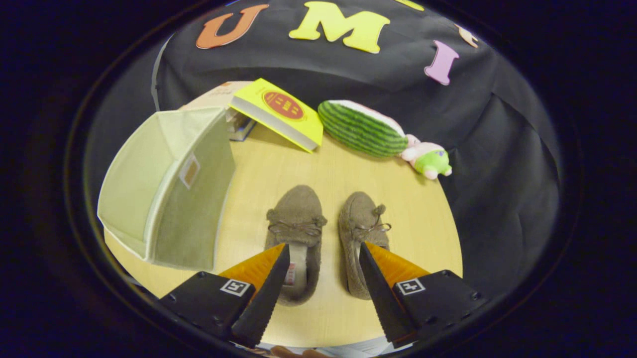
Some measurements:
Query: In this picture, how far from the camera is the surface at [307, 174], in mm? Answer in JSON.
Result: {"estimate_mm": 387}
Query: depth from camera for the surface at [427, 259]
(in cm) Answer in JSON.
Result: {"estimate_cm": 28.3}
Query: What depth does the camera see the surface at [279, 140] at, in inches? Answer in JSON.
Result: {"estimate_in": 17.8}
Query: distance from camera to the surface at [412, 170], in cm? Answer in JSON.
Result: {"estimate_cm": 53.9}
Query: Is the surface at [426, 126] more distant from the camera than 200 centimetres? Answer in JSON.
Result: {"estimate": false}
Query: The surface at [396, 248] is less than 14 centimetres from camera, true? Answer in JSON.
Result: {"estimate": false}
